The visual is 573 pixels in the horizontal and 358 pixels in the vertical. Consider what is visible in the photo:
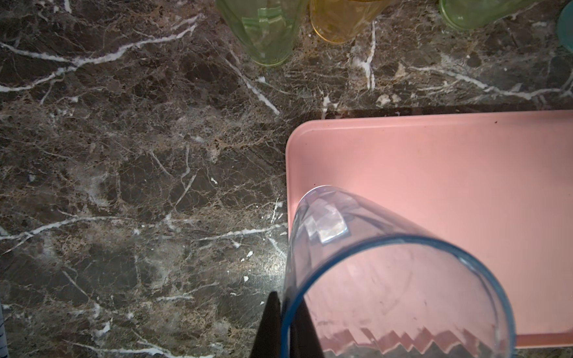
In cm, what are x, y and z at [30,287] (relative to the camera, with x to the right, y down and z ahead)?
(-32.9, 13.0, 27.9)

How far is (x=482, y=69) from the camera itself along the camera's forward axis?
0.844 feet

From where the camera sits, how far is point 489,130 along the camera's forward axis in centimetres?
26.1

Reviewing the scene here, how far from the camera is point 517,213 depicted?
0.890ft

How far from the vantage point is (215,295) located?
282mm

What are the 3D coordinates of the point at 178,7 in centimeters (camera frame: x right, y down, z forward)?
(-12.3, -18.3, 24.7)

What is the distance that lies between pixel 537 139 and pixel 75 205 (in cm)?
56.1

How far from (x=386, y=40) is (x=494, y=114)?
144 mm

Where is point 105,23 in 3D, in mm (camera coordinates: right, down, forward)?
(-208, -166, 248)

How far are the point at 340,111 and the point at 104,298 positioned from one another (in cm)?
36.9

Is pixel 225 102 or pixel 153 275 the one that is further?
pixel 153 275

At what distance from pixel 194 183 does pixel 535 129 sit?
1.346 ft

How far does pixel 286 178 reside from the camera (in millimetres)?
254

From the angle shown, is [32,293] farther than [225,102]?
Yes

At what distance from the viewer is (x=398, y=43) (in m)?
0.253

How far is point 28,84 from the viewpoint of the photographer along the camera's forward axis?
25.4 centimetres

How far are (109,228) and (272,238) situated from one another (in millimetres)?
204

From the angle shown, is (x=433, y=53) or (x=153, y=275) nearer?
(x=433, y=53)

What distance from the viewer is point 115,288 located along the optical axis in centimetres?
28.0

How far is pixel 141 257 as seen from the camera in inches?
10.87

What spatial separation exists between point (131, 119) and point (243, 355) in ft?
1.026
